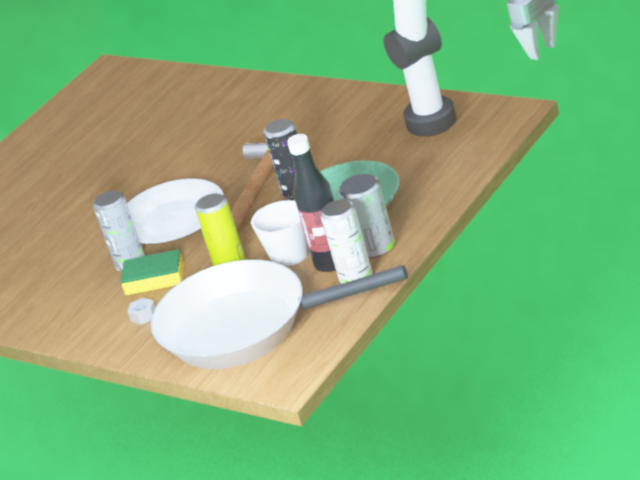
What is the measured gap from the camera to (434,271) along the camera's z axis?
4.074m

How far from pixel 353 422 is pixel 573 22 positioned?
1.601m

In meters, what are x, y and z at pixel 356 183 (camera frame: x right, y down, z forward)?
(0.057, -0.088, 2.886)

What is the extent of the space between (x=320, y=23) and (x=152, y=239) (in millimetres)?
2203

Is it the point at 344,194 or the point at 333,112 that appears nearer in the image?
the point at 344,194

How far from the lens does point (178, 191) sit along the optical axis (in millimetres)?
3216

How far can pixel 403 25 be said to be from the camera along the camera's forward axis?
3.080m

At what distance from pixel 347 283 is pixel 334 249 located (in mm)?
79

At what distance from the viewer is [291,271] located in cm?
286.6

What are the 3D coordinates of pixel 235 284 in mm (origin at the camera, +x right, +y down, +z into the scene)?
(-134, 71, 2928)

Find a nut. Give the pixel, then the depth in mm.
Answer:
(141, 310), 2920 mm

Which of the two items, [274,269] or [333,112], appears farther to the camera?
[333,112]

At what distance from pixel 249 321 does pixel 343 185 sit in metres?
0.259

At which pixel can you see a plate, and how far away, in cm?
(169, 209), 318.7 cm

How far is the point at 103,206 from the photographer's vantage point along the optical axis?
117.63 inches

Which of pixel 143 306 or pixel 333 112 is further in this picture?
pixel 333 112

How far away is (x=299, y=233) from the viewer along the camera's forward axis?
2.932 m

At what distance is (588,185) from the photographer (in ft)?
13.812

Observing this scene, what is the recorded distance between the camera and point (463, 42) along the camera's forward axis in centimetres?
490.9
